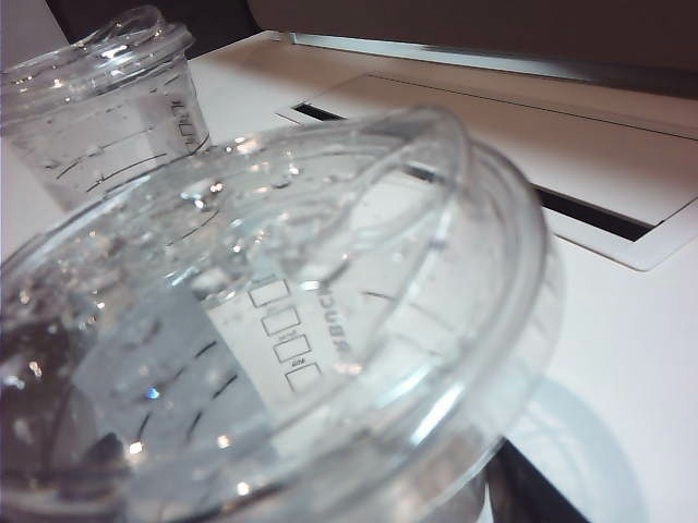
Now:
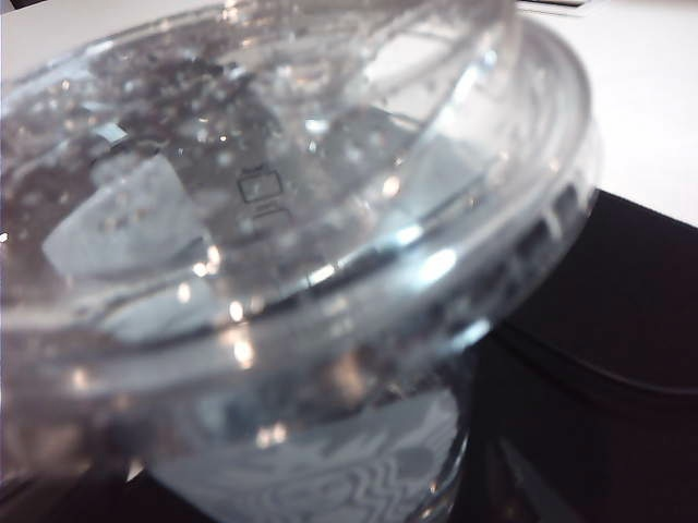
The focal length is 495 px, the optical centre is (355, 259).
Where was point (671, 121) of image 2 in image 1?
out of view
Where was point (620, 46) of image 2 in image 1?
out of view
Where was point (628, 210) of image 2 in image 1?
out of view
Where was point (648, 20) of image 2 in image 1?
out of view
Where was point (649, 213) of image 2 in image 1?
out of view
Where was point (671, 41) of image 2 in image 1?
out of view
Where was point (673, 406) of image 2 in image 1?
out of view
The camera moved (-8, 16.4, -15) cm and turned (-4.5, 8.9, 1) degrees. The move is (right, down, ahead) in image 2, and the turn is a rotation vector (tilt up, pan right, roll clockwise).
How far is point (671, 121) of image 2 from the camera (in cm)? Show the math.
In image 1: out of view, so can't triangulate
Depth ≈ 24.2 cm
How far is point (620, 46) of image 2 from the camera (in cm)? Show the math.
In image 1: out of view, so can't triangulate
Depth ≈ 31.5 cm
